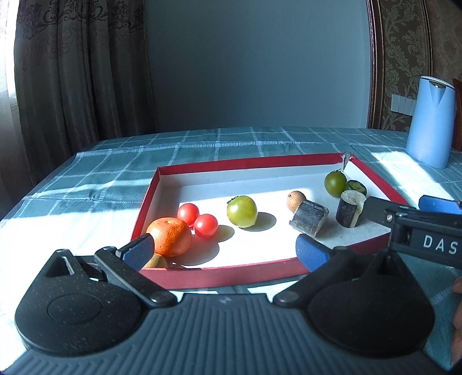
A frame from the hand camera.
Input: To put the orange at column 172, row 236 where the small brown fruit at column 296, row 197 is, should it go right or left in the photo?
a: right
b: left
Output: a
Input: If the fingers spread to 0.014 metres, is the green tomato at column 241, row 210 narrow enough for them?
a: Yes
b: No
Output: b
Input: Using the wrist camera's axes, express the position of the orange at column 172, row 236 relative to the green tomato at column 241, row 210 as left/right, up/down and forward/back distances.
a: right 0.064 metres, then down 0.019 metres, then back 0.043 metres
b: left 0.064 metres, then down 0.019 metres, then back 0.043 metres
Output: b
